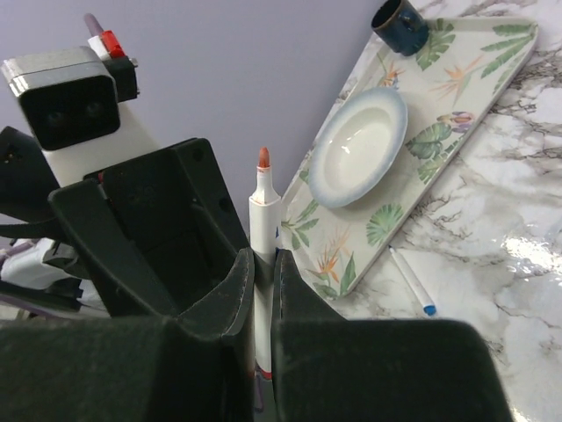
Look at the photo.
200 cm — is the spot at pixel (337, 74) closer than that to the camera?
yes
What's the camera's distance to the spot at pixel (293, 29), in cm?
69.8 cm
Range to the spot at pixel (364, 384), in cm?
3.0 cm
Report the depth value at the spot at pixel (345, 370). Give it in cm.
3.1 cm
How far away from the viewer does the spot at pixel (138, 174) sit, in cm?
18.4 cm
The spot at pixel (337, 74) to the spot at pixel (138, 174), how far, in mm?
677 mm
